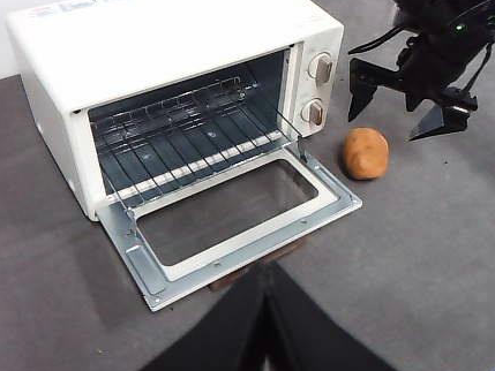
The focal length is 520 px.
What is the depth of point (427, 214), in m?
0.719
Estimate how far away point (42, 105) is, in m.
0.611
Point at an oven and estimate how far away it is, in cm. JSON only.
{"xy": [164, 45], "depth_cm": 58.9}
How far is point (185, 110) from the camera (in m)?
0.776
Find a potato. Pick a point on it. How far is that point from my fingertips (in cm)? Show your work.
Where the fingertips would meet: pixel (269, 299), depth ≈ 12.3 cm
Potato: pixel (365, 151), depth ≈ 72.0 cm
Ahead = object depth - fingertip depth = 72.0 - 12.3 = 59.7 cm
Right of the fingertips ≈ 13.7 cm
Down from the fingertips ≈ -6.0 cm
Distance = √(ahead² + right² + down²) = √(59.7² + 13.7² + (-6.0)²) = 61.5 cm
